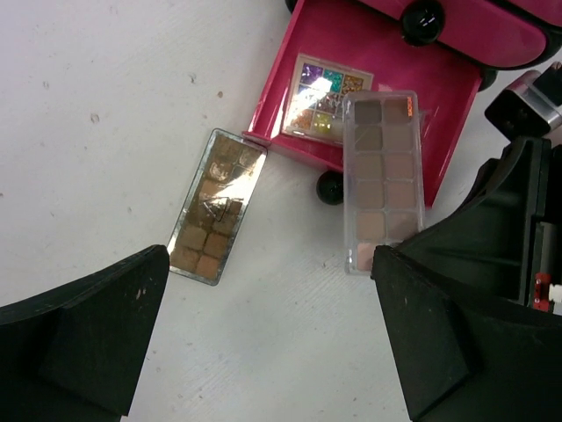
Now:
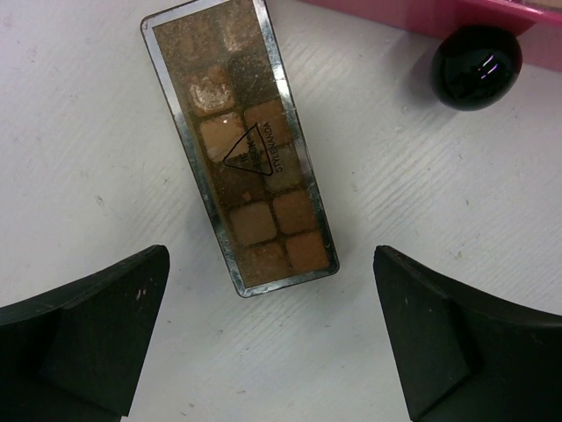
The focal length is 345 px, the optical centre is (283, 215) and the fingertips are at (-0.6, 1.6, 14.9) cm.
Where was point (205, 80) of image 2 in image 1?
[221, 165]
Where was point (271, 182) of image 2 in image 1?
[216, 225]
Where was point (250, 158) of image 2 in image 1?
[215, 208]
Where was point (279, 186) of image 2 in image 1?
[218, 229]
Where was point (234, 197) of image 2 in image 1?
[195, 219]
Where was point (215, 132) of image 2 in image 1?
[209, 187]
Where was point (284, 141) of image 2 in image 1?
[234, 212]
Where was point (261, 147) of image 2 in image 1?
[223, 207]
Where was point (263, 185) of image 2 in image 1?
[212, 223]
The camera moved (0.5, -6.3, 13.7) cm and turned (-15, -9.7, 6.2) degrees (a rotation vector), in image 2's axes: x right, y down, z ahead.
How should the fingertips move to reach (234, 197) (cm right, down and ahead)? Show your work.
Same point in image 1: (195, 219)
Lens distortion: small
Without the rotation = (195, 219) rotated by (15, 9.7, -6.2) degrees = (250, 134)
Parallax in y = 134 − 197 = -63 px
Pixels from centre = 134 − 215 = -81 px
Depth = (focal length × move down − pixels from centre × move ahead) ÷ parallax = (345 × (-6.3) − (-81) × 13.7) ÷ (-63) = (-2173.5 − (-1109.7)) ÷ (-63) = -1063.8 ÷ (-63) = 16.9 cm
Right of the camera = (x − centre x) × depth ÷ focal length = (234 − 283) × 16.9 ÷ 345 = -2.4 cm
Down from the camera = (y − centre y) × depth ÷ focal length = (197 − 215) × 16.9 ÷ 345 = -0.9 cm
Offset = (right, down, depth) − fingertips = (-2.4, -0.9, 16.9) − (-0.6, 1.6, 14.9) = (-1.8, -2.5, 2.0) cm
Between the fingers? no
